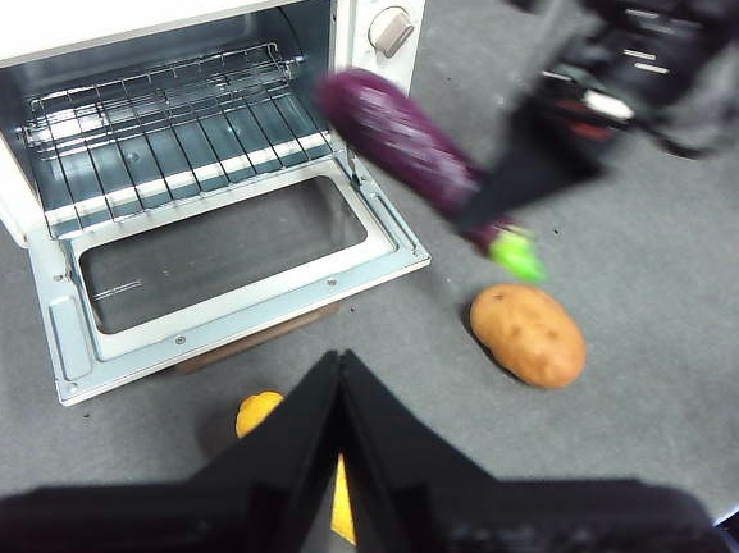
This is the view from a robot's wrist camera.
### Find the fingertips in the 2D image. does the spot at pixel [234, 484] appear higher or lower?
Lower.

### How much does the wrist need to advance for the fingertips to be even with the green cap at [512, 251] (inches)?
6.7 inches.

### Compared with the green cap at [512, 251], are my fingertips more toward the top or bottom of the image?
Bottom.

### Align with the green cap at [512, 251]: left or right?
Right.

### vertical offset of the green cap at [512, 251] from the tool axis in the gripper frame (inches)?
1.2 inches down.

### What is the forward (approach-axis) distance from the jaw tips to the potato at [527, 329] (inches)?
10.9 inches.

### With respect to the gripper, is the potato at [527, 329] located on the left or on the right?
Right.

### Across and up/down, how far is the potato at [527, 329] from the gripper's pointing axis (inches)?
5.4 inches right, 5.2 inches down.

